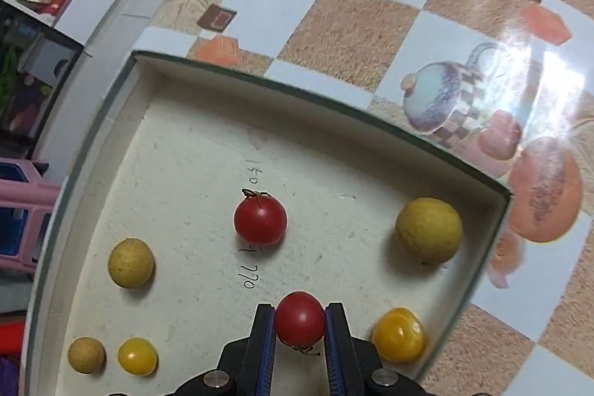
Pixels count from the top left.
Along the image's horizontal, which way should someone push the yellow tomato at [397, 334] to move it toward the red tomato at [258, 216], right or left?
Left.
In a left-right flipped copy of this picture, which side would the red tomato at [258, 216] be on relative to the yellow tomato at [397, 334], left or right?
Right.
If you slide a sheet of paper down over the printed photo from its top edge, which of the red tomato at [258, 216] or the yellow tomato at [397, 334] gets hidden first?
The red tomato.
